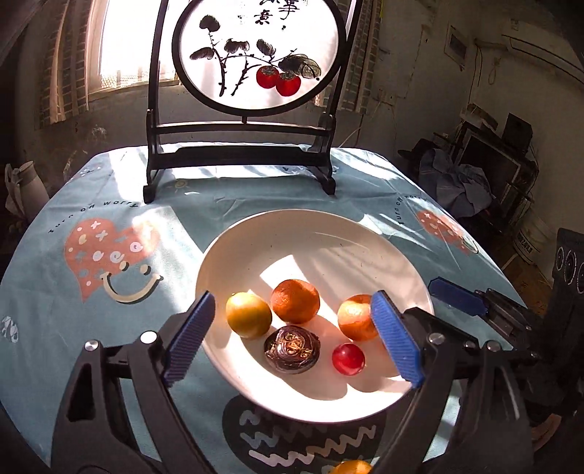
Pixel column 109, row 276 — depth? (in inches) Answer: approx. 7.6 in
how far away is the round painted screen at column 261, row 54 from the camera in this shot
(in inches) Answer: approx. 11.5 in
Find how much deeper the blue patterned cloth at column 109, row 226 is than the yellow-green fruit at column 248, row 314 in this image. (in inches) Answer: approx. 2.9 in
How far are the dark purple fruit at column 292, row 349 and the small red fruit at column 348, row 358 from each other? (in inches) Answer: approx. 1.9 in
